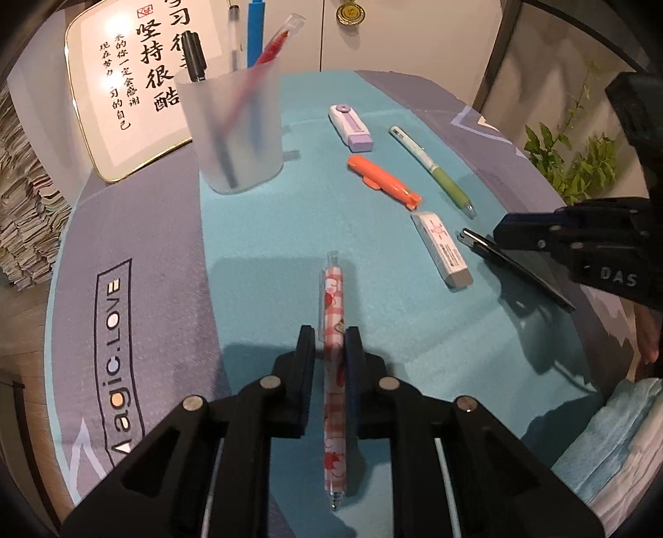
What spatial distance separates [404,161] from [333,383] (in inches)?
7.64

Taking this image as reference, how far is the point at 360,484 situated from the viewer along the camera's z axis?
9.2 centimetres

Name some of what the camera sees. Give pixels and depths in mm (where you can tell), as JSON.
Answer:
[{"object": "pink patterned pen", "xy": [334, 290], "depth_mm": 136}, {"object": "orange highlighter", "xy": [383, 176], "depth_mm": 183}, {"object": "green pen", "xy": [435, 170], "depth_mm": 200}, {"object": "purple-and-white eraser case", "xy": [351, 126], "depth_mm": 211}, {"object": "frosted cup", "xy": [236, 124], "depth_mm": 133}, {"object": "framed calligraphy board", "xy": [124, 91]}]

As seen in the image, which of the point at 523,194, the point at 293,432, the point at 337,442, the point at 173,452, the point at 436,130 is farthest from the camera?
the point at 436,130

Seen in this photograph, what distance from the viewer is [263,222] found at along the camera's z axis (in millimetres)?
168

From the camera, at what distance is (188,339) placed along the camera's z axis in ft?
0.41

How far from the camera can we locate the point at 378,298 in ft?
0.47

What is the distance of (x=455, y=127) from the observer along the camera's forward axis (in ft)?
0.86

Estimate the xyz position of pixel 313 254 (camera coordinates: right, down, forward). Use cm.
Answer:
(-1.2, -1.0, 15.7)

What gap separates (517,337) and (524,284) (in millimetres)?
47

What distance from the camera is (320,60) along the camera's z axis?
0.45 m

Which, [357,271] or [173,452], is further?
[357,271]

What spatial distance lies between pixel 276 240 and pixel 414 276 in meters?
0.09

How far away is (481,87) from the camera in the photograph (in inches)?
22.88

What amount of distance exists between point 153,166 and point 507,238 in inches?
12.53

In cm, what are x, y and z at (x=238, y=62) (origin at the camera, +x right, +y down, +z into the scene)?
(-7.0, -15.3, 13.1)

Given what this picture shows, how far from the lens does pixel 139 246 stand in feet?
0.49

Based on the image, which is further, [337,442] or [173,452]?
[337,442]
